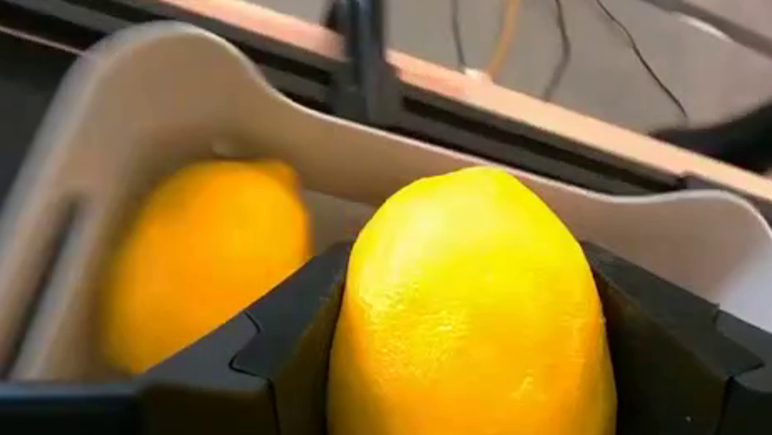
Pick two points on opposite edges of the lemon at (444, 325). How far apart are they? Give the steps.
Physical span ≈ 4.0 cm
Edge pixels: (338, 325), (604, 325)
Apparent span = 604 − 338 = 266 px
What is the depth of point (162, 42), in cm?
13.1
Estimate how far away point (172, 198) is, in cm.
14.8
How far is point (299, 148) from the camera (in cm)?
17.6
